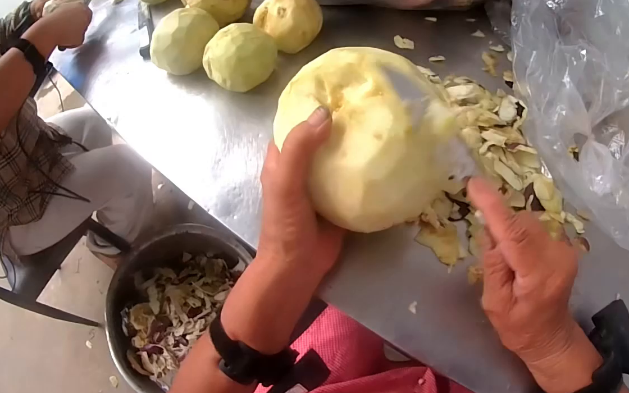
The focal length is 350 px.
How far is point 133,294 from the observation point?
977mm

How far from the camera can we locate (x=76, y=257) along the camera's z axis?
121.5 centimetres

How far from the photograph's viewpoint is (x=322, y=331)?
0.446 m

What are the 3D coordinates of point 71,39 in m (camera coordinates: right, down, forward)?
(-0.442, -0.278, 0.459)

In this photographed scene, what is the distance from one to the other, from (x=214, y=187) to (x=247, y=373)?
180mm

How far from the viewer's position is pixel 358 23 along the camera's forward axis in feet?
1.573

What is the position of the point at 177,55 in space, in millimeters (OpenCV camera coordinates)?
(-170, -171, 374)

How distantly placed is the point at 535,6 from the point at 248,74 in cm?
34.0

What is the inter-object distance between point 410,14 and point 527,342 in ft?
1.596

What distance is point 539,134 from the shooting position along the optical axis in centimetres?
29.5

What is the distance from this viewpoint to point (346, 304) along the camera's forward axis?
0.275 m

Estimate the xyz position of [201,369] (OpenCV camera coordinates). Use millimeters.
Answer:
(-99, 147, 259)

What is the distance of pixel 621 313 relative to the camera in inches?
7.81

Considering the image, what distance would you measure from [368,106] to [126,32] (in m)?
0.554

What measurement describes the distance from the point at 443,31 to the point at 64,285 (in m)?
1.553

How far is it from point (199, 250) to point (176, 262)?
0.097 metres

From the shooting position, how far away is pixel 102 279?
1.159 m

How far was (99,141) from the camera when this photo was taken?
97.2cm
